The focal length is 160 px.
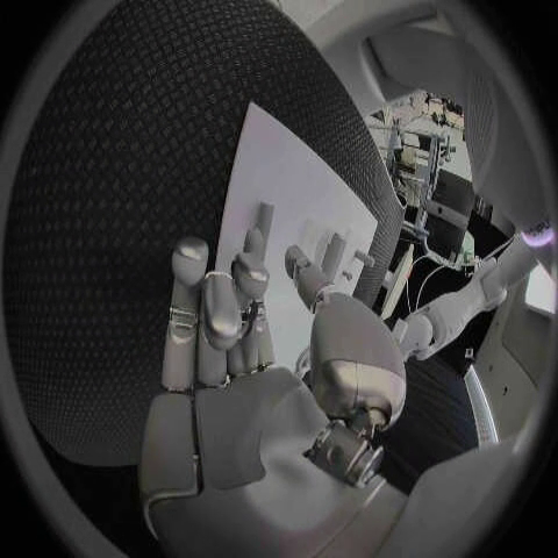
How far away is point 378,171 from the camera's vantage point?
0.28 m

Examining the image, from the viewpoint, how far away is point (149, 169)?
0.279ft

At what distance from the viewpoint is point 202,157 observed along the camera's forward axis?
107 millimetres

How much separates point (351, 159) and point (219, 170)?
0.21 meters

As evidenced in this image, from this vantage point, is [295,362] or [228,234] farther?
[295,362]

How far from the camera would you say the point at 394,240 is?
21.26 inches

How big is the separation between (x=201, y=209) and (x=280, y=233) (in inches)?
3.55

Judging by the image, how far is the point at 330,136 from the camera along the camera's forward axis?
0.17 meters

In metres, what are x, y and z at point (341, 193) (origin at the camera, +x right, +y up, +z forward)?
(0.101, 0.104, 0.215)

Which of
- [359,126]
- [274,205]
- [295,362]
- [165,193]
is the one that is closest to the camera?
[165,193]

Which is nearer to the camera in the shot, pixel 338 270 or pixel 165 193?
pixel 165 193

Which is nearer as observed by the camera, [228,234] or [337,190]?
[228,234]

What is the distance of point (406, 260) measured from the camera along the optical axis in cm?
101.6

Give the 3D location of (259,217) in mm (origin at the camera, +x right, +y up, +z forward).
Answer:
(-14, 45, 141)

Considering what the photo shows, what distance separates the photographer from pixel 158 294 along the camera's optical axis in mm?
124

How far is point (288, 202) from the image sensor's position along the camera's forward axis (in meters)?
0.17

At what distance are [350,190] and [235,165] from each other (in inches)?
7.67

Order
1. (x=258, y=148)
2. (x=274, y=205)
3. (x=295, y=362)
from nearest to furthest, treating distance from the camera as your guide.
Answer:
(x=258, y=148) < (x=274, y=205) < (x=295, y=362)

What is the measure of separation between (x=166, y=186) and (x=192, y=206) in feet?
0.09

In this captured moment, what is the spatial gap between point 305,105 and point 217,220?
140mm

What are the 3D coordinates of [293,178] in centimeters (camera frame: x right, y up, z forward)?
(2.0, 8.9, 15.9)

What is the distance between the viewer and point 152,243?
4.22 inches

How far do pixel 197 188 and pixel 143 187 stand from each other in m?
0.04
